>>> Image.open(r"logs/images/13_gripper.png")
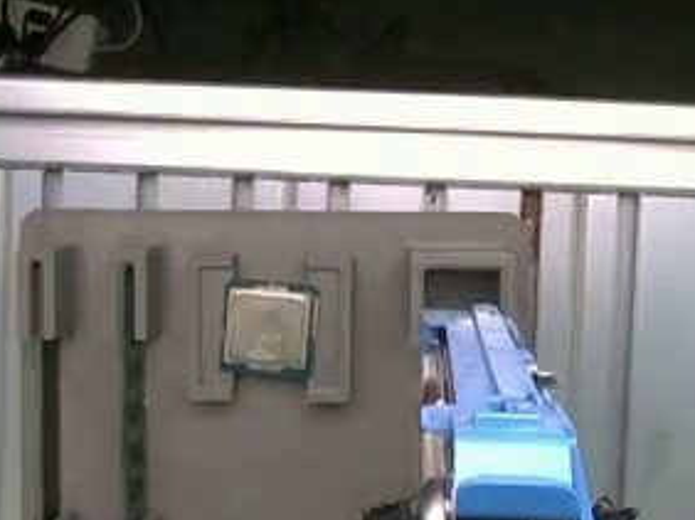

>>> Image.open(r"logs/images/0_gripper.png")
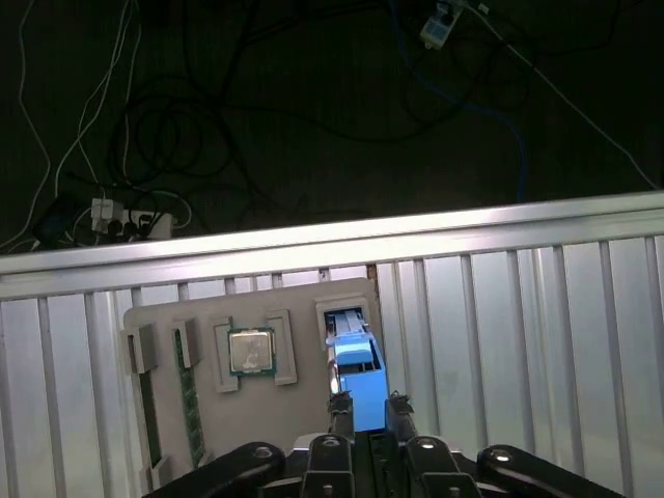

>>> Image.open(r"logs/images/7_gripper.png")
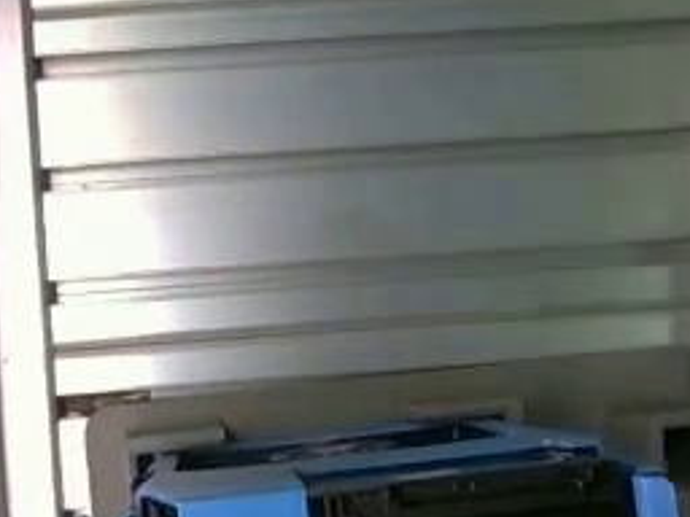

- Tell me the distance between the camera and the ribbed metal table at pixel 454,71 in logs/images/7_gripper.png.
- 38.7 cm.
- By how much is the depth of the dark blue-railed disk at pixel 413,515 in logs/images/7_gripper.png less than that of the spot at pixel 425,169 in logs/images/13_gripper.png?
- 18.0 cm.
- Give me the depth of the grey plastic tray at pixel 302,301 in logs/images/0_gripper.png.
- 33.4 cm.
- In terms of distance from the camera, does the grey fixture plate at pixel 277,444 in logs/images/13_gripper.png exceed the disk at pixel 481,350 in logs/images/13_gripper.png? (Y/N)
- Y.
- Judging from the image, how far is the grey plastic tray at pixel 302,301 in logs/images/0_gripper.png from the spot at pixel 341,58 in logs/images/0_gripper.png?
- 100.8 cm.
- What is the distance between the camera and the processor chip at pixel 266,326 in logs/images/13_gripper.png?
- 38.8 cm.
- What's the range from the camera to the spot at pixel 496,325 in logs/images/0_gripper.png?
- 34.2 cm.
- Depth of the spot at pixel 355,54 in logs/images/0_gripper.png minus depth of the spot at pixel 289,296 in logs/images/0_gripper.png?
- 81.6 cm.
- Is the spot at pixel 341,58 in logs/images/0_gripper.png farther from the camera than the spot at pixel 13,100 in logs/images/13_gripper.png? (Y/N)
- Y.
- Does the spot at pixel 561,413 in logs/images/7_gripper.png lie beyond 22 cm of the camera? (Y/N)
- Y.
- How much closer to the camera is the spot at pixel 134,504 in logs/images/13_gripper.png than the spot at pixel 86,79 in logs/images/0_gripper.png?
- 77.4 cm.
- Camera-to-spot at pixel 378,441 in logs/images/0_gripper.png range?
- 18.2 cm.
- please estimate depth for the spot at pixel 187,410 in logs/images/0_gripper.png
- 31.0 cm.
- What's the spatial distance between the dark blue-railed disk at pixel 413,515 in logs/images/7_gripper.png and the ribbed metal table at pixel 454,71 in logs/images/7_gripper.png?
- 20.8 cm.
